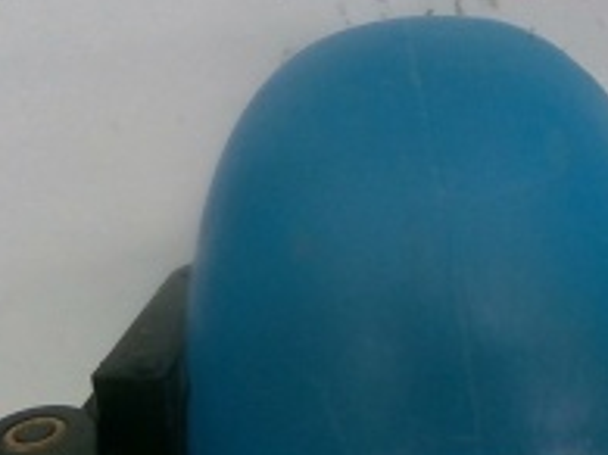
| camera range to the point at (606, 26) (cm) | 21.8 |
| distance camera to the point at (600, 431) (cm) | 6.3 |
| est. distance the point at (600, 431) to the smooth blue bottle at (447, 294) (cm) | 2.0 |
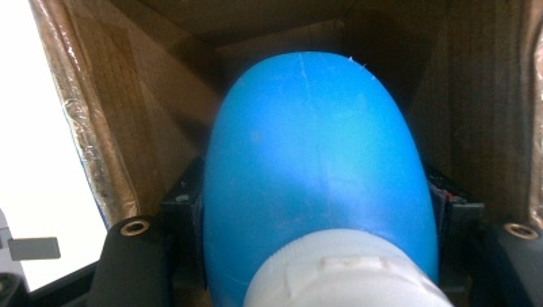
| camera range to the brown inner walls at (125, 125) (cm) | 7.7 |
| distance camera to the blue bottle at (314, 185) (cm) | 6.7 |
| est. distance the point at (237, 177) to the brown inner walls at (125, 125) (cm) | 3.3 |
